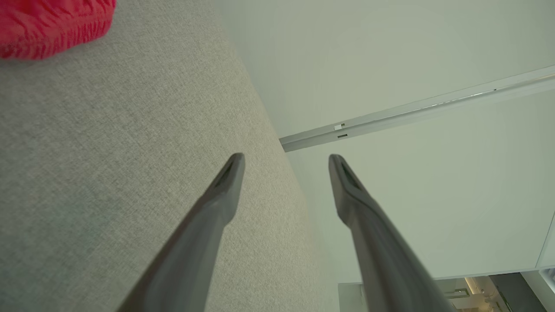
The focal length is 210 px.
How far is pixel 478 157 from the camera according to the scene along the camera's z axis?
722 millimetres

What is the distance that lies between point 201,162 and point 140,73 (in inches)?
3.60

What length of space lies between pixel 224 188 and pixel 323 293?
532 millimetres

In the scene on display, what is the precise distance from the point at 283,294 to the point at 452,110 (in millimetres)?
735

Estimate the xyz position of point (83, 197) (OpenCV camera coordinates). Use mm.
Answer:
(-112, 28, 117)

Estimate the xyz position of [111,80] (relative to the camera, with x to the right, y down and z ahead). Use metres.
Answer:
(-0.117, -0.048, 0.144)

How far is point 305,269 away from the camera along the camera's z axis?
1.328 feet

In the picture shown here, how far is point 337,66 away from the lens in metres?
0.640

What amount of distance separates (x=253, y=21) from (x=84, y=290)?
67.5 centimetres

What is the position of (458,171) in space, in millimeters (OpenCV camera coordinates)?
(668, 84, 763)

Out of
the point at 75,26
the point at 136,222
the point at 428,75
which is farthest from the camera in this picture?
the point at 428,75

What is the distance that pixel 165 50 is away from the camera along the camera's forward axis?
0.646 feet

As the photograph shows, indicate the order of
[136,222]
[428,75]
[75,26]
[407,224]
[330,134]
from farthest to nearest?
[407,224] > [330,134] > [428,75] > [136,222] > [75,26]

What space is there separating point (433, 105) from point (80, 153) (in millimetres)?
823

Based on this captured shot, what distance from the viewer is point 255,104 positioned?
0.369 metres

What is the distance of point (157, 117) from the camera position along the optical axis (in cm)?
17.2

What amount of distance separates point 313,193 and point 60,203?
88.8 cm

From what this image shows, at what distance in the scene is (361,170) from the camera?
2.734 feet

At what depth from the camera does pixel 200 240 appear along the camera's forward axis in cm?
6.6

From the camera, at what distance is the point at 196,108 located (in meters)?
0.218

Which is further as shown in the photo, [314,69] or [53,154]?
[314,69]

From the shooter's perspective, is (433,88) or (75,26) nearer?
(75,26)

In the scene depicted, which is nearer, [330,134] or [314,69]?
[314,69]
